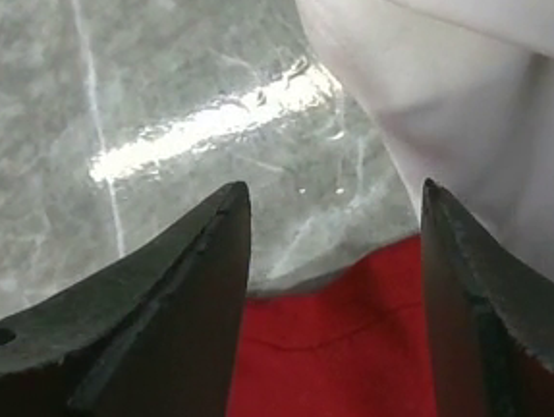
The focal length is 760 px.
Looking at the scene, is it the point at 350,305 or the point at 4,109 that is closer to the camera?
the point at 350,305

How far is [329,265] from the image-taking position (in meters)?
0.266

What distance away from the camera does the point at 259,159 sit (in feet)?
0.863

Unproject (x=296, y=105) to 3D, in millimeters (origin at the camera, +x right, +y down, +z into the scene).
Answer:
(7, -35, 252)

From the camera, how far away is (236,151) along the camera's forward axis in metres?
0.265

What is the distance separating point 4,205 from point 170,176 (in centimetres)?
7.6

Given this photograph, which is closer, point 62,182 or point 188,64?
point 188,64

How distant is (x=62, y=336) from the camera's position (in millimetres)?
82

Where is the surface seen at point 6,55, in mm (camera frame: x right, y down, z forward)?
(-101, -58, 290)

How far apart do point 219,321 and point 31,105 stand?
0.194 metres

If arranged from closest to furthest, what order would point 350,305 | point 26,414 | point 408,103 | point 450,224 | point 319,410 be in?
point 26,414
point 450,224
point 408,103
point 350,305
point 319,410

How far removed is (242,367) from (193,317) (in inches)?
7.16

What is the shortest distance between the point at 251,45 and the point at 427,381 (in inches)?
4.98

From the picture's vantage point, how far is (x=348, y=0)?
16.0 cm

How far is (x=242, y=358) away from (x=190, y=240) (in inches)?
6.81

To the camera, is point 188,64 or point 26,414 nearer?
point 26,414

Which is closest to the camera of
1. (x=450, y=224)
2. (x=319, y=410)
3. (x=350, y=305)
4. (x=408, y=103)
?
(x=450, y=224)

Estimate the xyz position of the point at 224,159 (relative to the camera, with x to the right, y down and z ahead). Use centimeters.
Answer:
(-1.8, -1.8, 26.8)

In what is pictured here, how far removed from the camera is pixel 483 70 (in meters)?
0.163

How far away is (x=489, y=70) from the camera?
163 mm

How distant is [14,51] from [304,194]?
122mm

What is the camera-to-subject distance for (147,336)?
8.6 cm

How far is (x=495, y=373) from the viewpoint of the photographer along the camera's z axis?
2.61 inches
